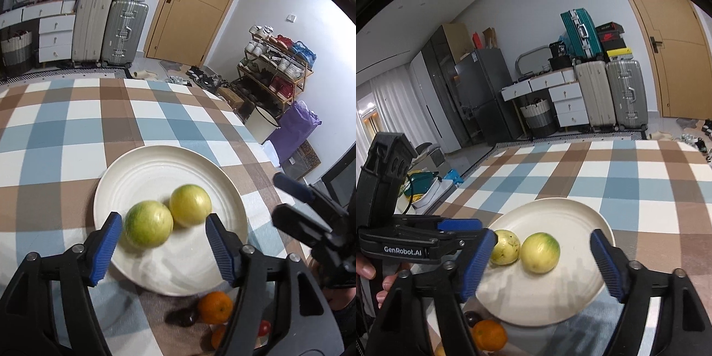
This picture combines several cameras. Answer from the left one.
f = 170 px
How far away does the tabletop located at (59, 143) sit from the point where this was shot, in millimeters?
202 mm

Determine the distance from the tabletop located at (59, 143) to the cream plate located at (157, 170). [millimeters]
157 mm

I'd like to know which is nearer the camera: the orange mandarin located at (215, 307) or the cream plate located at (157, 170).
the orange mandarin

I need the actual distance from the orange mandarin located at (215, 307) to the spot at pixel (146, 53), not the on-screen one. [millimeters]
2344 mm

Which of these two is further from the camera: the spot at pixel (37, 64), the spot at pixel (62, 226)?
the spot at pixel (37, 64)

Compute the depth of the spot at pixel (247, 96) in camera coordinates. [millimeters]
1352 mm

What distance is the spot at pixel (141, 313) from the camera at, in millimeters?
130 mm

